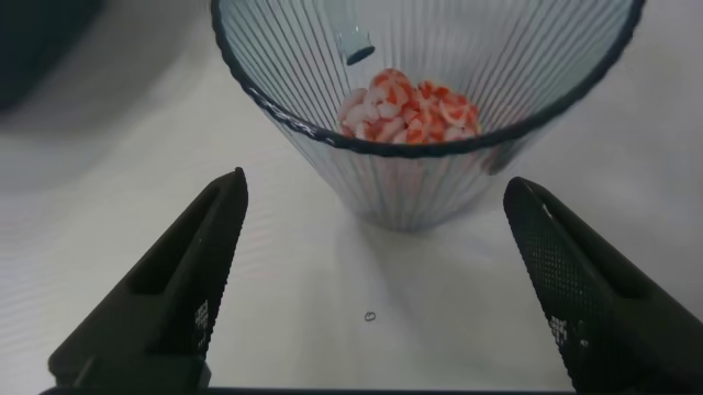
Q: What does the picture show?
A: A clear ribbed bowl holding small red and white pieces stands on a pale surface, between the two dark jaws of a gripper.
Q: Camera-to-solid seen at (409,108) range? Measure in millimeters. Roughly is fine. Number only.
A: 161
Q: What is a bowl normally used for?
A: It is normally used for holding food or other small items.
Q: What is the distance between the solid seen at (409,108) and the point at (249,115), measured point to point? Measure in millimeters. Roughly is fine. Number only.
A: 88
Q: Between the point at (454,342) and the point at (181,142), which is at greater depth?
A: point at (181,142)
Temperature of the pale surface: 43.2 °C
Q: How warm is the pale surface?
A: The pale surface is at 43.2 °C.
